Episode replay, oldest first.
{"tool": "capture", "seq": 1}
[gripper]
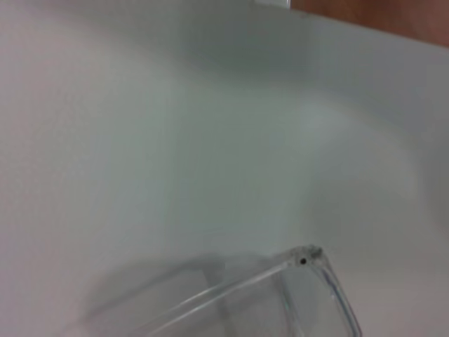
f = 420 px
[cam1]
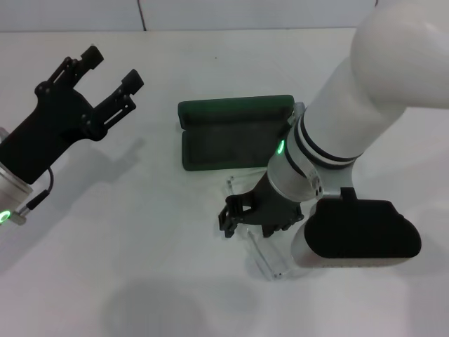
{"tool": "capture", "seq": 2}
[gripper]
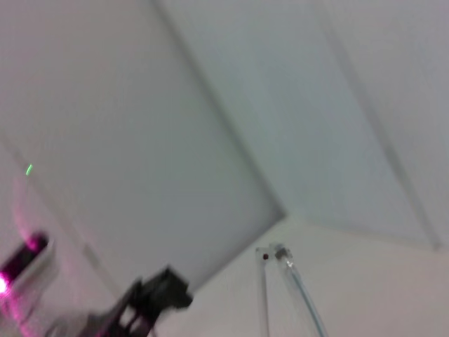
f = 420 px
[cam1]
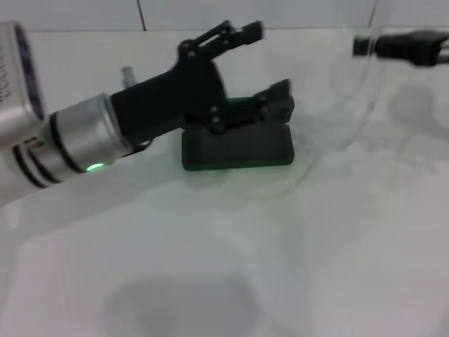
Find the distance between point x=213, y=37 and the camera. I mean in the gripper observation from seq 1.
It's about 19.0 cm away.

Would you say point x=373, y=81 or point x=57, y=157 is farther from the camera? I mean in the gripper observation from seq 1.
I think point x=373, y=81.

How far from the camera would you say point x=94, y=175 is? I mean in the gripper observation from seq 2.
85.5 cm or so.

